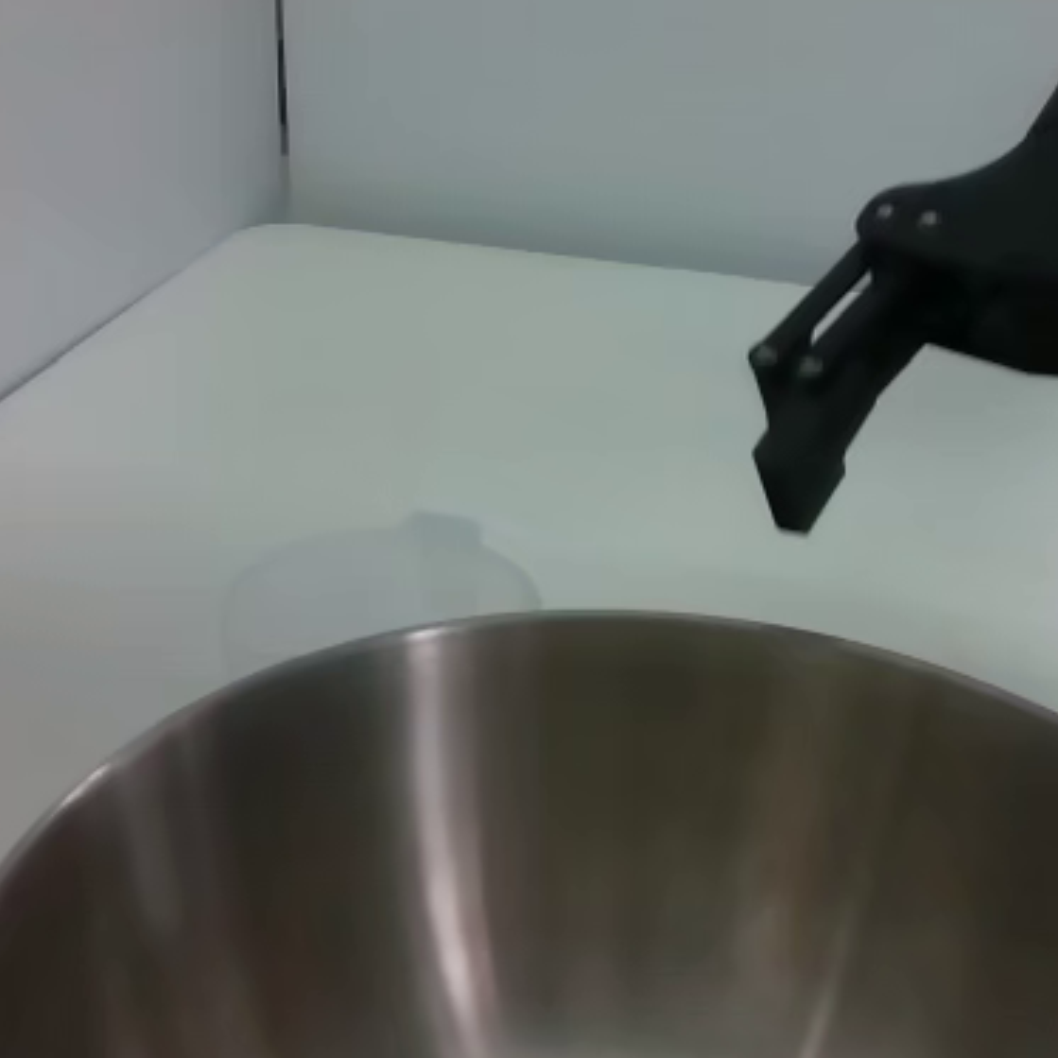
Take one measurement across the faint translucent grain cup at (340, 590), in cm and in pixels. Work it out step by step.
Actual size ≈ 9.4 cm
Edge pixels: (222, 618), (504, 553)
Size in the image = sqrt((504 - 222)^2 + (618 - 553)^2) = 289 px
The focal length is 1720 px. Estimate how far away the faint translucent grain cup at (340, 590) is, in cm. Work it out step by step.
Depth = focal length * actual size / size in the image = 1720 * 9.4 / 289 = 55.9 cm
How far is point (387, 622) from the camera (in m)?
0.518
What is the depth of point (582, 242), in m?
0.821
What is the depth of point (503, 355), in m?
0.697
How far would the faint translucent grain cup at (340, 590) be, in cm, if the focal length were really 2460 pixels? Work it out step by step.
Depth = focal length * actual size / size in the image = 2460 * 9.4 / 289 = 80.0 cm
